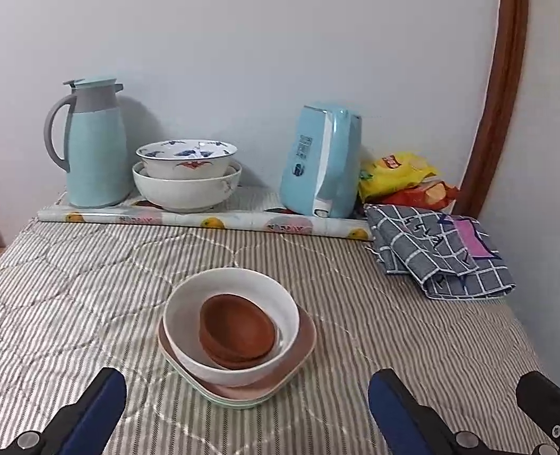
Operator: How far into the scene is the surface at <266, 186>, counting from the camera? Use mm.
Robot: 708 mm
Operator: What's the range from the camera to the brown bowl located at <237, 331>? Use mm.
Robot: 284 mm
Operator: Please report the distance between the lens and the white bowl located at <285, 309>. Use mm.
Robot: 301 mm
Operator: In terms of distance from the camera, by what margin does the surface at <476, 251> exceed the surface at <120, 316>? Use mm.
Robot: 182 mm
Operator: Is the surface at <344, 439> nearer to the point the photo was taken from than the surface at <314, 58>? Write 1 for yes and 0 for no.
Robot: 1
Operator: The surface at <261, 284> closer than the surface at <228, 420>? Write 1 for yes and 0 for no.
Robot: 0
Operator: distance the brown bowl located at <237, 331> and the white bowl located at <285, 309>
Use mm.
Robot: 50 mm
